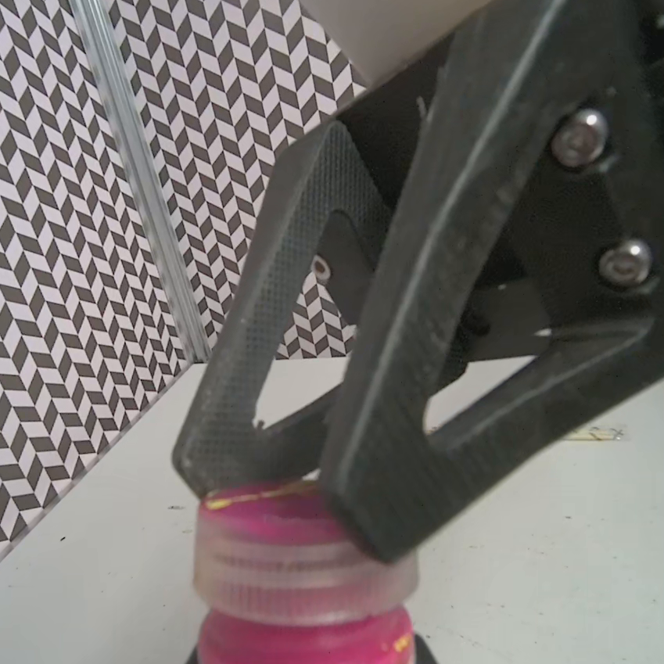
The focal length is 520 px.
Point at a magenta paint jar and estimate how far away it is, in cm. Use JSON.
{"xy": [308, 634], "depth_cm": 7.0}
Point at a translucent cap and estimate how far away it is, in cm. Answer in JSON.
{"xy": [281, 568], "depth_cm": 7.0}
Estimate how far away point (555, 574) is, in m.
0.369
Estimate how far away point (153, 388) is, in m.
0.787
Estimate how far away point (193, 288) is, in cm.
83.3
